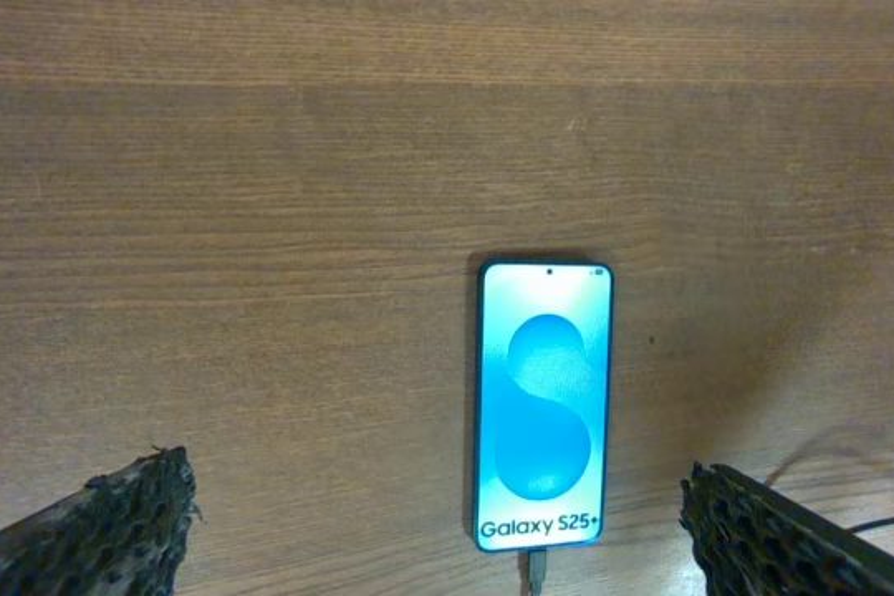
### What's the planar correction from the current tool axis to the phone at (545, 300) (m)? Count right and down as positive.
0.051, 0.055

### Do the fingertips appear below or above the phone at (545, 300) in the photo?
below

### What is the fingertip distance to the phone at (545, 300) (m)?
0.203

